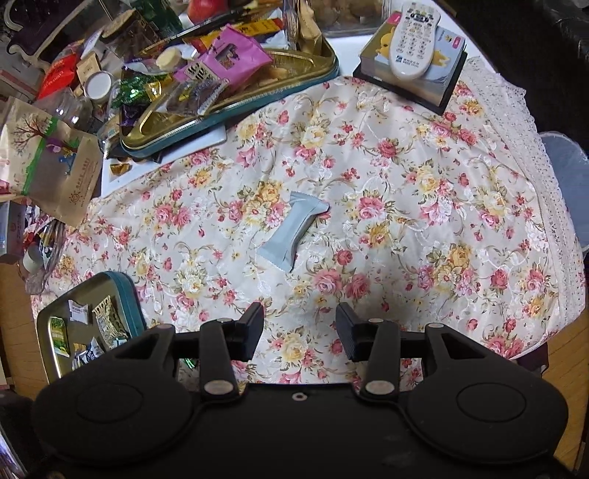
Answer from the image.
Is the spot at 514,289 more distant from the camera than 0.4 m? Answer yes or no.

No.

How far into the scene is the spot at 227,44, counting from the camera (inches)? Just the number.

9.9

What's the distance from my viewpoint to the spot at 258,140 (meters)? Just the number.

0.299

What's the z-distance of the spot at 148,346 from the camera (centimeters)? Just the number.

7.3

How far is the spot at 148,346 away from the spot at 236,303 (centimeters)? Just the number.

21.6

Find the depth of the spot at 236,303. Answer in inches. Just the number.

11.2

